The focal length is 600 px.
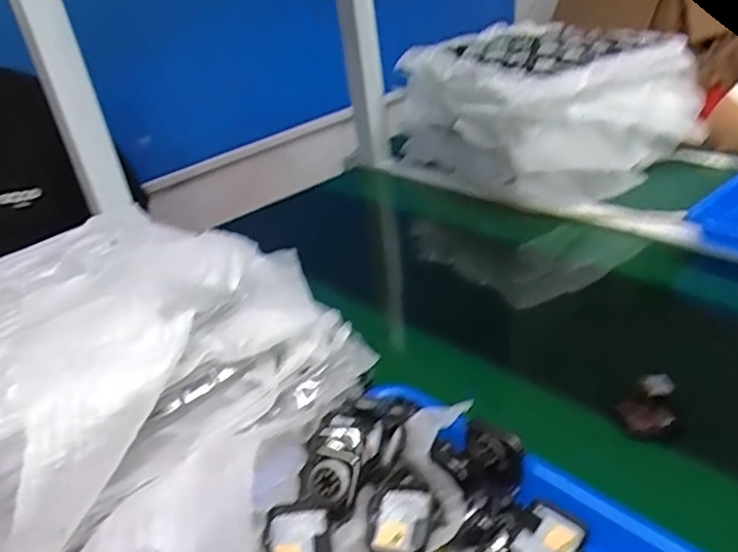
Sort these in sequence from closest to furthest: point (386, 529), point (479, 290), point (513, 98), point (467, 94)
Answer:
1. point (386, 529)
2. point (513, 98)
3. point (467, 94)
4. point (479, 290)

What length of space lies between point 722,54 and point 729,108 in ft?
3.124

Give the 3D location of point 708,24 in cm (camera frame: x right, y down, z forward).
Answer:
(91.0, -67.5, 159.9)

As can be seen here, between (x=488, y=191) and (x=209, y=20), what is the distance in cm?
47.3

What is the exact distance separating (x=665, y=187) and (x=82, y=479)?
0.826 metres

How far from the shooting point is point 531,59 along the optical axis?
2.602ft

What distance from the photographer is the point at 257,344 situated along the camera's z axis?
408 mm

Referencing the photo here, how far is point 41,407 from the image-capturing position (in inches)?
13.28

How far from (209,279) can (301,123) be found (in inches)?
45.89

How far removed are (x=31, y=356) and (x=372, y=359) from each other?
23.5 cm

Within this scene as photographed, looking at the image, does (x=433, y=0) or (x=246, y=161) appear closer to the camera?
(x=433, y=0)

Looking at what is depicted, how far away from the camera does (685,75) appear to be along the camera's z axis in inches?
32.94

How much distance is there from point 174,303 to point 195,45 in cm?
64.0

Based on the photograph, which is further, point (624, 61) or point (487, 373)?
point (487, 373)

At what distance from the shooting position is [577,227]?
788 millimetres

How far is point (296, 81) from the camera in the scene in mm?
1335

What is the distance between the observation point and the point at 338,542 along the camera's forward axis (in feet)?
1.135

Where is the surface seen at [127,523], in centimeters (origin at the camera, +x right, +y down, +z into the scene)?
(-14.3, 14.7, 35.5)

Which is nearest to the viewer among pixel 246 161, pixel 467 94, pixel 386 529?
pixel 386 529

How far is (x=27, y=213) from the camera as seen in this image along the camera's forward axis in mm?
1002

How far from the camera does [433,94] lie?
0.889 meters

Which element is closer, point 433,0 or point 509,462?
point 509,462

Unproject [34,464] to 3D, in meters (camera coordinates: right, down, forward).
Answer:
(-0.177, 0.100, 0.319)
